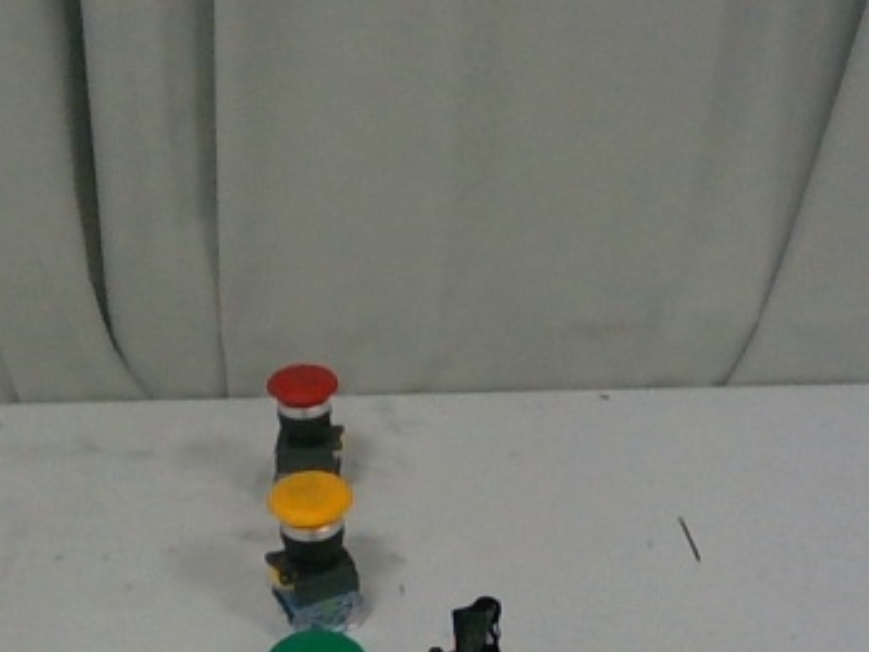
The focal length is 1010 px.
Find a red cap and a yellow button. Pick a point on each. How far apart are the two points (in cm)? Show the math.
Red cap: pixel (301, 386), depth ~ 53.5 cm
Yellow button: pixel (306, 499), depth ~ 44.2 cm
Offset across the image ~ 5.5 cm
Depth offset = 53.5 - 44.2 = 9.3 cm
Total distance = sqrt(offset across the image**2 + depth offset**2) = sqrt(5.5**2 + 9.3**2) = 10.8 cm
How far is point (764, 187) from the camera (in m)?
0.576
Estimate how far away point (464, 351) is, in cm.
64.8
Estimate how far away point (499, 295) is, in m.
0.620
